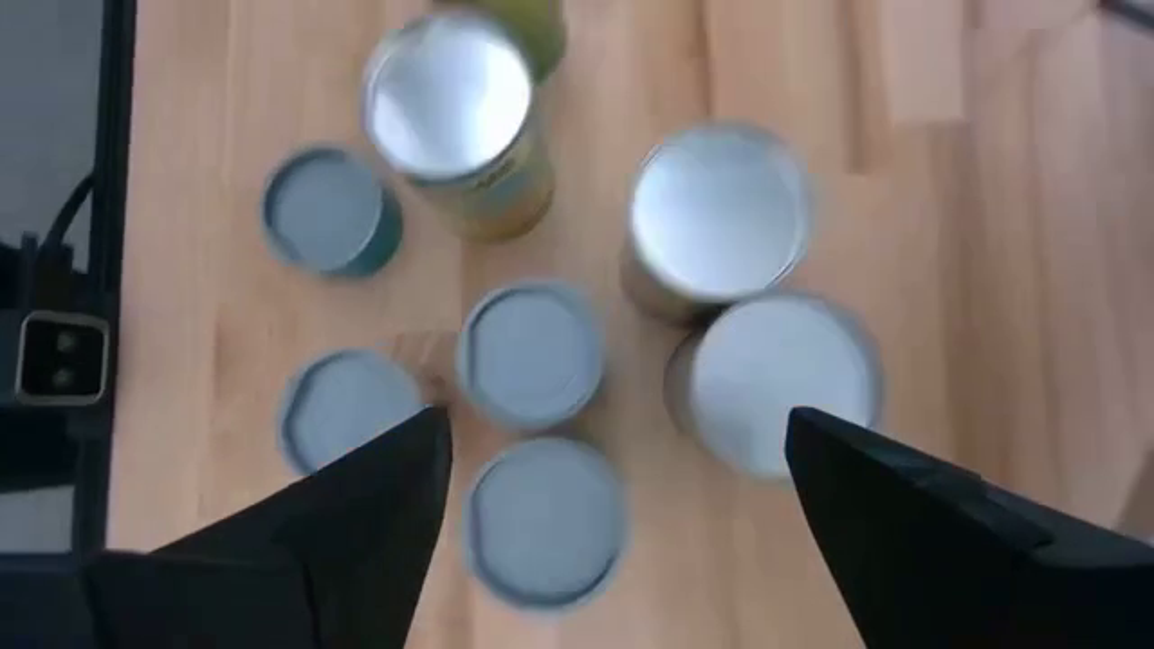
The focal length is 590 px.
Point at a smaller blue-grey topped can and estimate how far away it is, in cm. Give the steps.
Pixel: (330, 208)
Edge pixels: (314, 271), (353, 155)
Span in pixels = sqrt((353 - 314)**2 + (271 - 155)**2) = 122 px
Physical span ~ 6.2 cm
Depth = focal length * physical span / span in pixels = 590 * 6.2 / 122 = 30.0 cm
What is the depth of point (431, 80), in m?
0.23
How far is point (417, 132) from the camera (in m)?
0.22
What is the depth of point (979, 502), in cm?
6.9
